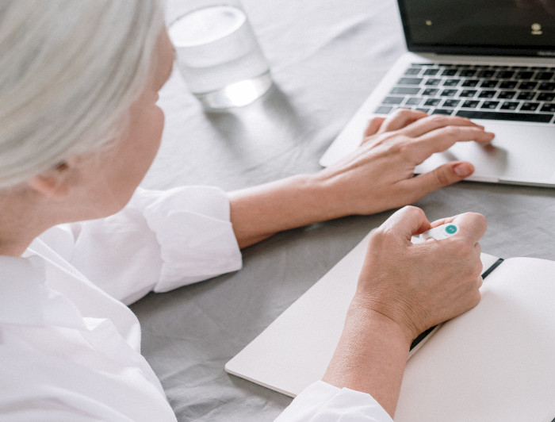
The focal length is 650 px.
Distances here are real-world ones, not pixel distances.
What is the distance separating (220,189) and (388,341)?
41 cm

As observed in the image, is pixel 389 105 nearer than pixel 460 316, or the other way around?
pixel 460 316

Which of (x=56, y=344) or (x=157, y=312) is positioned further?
(x=157, y=312)

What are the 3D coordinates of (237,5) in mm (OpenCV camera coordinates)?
(-68, -349, 1106)

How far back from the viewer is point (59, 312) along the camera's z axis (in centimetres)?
57

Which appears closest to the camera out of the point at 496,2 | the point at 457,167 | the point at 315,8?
the point at 457,167

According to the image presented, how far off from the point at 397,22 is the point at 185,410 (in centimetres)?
83

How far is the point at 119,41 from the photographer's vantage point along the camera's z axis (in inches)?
17.3

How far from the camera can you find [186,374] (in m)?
0.67

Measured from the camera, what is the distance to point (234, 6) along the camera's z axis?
1.11 m

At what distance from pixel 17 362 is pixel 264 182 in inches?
19.3

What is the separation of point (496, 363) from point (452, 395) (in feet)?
0.16

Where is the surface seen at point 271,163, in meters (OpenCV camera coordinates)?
(-0.01, -0.07, 0.96)

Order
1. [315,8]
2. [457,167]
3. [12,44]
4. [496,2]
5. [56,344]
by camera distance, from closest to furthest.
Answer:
[12,44]
[56,344]
[457,167]
[496,2]
[315,8]

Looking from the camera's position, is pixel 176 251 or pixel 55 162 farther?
pixel 176 251

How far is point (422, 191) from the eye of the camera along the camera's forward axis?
0.78 metres

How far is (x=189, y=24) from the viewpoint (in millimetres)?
1096

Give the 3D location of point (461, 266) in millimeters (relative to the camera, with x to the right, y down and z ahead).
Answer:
(176, 52, 622)

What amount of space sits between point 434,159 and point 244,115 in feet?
1.28

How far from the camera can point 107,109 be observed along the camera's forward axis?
1.50ft

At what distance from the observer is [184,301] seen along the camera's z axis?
0.78m

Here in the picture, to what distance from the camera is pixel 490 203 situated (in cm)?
74

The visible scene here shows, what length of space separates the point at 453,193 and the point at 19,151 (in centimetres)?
51
